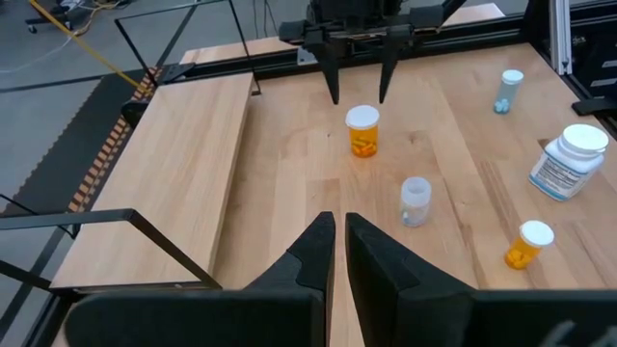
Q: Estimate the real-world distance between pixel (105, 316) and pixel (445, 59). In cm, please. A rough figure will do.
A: Approximately 66 centimetres.
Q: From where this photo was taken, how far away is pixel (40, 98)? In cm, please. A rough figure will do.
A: Approximately 270 centimetres.
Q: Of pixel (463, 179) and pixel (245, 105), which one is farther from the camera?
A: Pixel (245, 105).
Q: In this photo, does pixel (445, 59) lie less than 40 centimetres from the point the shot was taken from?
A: No.
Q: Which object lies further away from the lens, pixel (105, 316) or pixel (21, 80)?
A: Pixel (21, 80).
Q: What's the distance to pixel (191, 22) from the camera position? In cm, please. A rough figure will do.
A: Approximately 329 centimetres.
